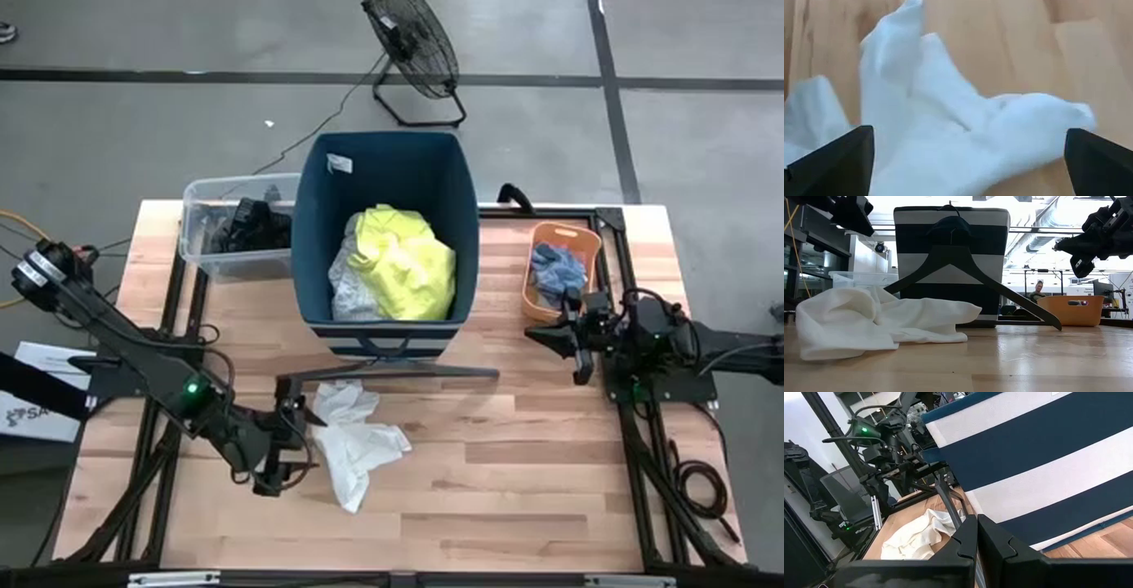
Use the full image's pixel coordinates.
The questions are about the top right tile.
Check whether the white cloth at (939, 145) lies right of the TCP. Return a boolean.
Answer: False
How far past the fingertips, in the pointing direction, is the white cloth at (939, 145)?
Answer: Approx. 10 cm
